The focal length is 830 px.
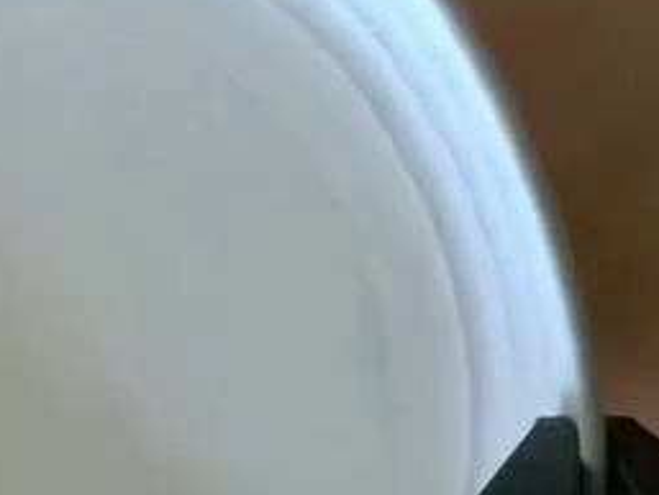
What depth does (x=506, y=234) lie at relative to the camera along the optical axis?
0.336 ft

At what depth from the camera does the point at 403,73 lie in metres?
0.109

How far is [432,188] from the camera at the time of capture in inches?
4.36

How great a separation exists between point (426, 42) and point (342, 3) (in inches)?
0.58

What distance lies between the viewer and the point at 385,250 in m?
0.119

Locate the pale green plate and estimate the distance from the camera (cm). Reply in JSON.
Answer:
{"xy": [83, 280], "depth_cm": 15.1}

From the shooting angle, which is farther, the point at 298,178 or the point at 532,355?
the point at 298,178

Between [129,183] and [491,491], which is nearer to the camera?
[491,491]

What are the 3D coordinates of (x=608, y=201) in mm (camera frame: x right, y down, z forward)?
(40, -7, 114)

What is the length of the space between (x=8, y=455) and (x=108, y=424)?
0.079ft

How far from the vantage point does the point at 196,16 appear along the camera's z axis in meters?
0.128

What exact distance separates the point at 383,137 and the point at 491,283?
2.5 cm

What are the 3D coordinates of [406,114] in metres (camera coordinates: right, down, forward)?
(0.010, -0.017, 0.110)

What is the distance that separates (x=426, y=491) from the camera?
0.399 feet

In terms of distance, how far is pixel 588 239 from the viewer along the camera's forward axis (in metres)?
0.117

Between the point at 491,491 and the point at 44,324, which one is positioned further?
the point at 44,324

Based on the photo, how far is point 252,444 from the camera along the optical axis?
0.454 ft

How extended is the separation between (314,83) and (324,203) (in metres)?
0.017
